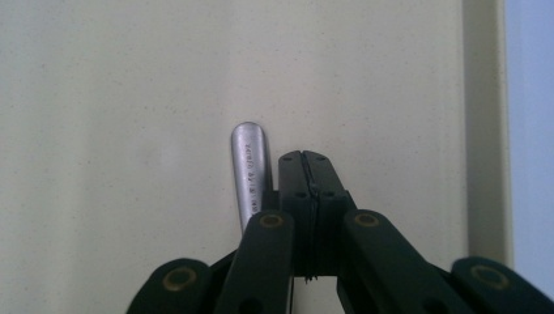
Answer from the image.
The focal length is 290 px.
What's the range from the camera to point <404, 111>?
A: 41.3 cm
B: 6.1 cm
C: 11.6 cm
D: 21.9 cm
C
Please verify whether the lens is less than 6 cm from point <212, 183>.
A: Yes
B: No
B
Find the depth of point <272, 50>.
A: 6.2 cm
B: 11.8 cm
B
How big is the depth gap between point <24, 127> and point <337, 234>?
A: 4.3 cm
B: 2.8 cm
A
